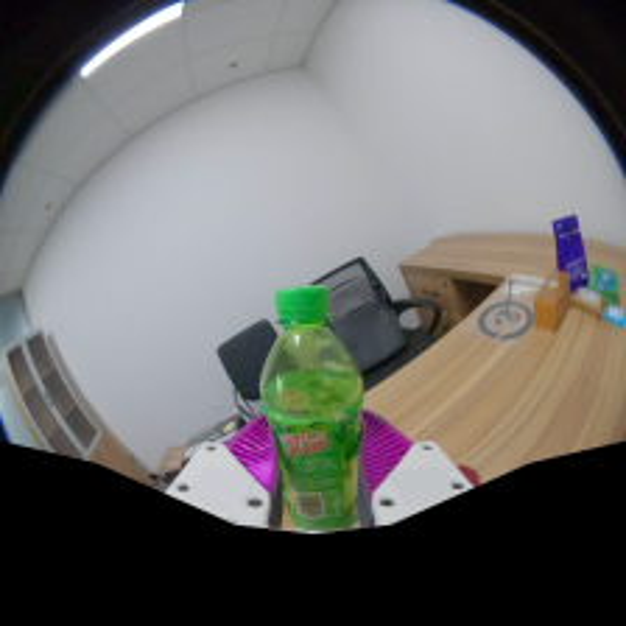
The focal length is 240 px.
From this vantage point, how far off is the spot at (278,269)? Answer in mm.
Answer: 1555 millimeters.
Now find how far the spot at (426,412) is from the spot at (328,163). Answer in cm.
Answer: 163.6 centimeters.
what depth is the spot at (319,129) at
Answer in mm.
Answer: 1408 millimeters.
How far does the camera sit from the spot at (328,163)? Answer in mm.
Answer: 1477 millimeters.
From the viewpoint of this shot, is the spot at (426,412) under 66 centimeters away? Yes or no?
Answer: Yes.
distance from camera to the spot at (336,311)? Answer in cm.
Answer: 115.3 centimeters.
